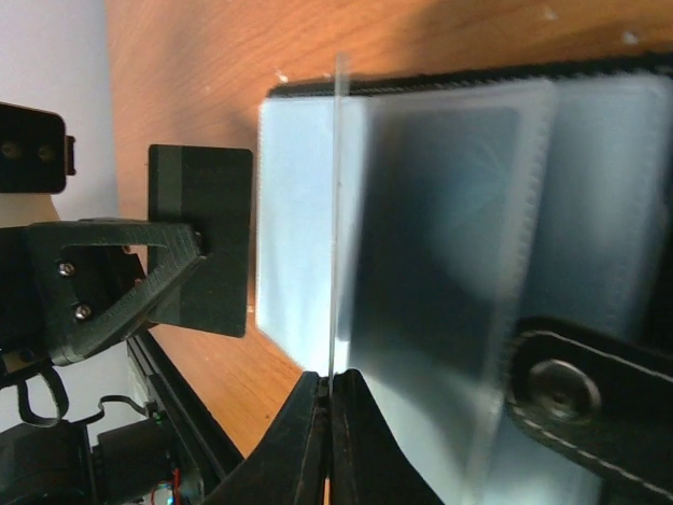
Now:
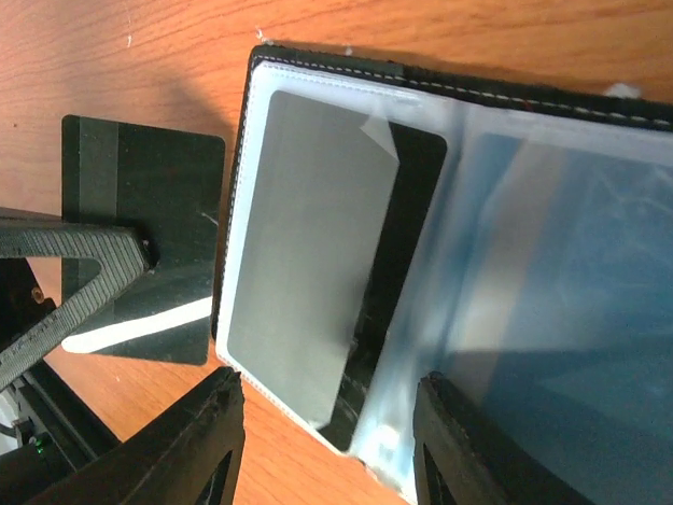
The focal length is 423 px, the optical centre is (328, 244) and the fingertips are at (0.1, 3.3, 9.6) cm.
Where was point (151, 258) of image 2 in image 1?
[203, 246]
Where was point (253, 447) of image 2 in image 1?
[277, 394]
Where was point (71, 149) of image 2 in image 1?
[153, 168]
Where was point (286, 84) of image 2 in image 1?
[280, 110]
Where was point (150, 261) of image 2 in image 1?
[201, 248]
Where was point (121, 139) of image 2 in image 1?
[183, 158]
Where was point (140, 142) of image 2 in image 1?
[196, 159]
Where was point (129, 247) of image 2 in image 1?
[186, 236]
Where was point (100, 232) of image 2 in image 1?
[167, 226]
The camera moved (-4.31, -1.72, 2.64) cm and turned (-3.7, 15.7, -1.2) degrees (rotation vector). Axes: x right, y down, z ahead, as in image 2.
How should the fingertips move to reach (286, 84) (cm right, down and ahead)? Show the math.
Same point in image 1: (280, 110)
Lens distortion: small
Corrected for the turn = (280, 110) rotated by (3.7, -15.7, 1.2) degrees = (156, 66)
Shift in x = 156 - 286 = -130 px
Pixels from centre = 156 - 328 = -172 px
Depth = (focal length · move right - pixels from centre · move ahead) / shift = (423 · (-4.31) - (-172) · 2.64) / (-130) = (-1823.13 - (-454.08)) / (-130) = -1369.05 / (-130) = 10.5 cm
Right of the camera = (x - centre x) · depth / focal length = (286 - 328) · 10.5 / 423 = -1.0 cm
Down from the camera = (y - centre y) · depth / focal length = (84 - 244) · 10.5 / 423 = -4.0 cm
Offset = (right, down, depth) - fingertips = (-1.0, -4.0, 10.5) - (0.1, 3.3, 9.6) = (-1.1, -7.3, 0.9) cm
Between the fingers? no
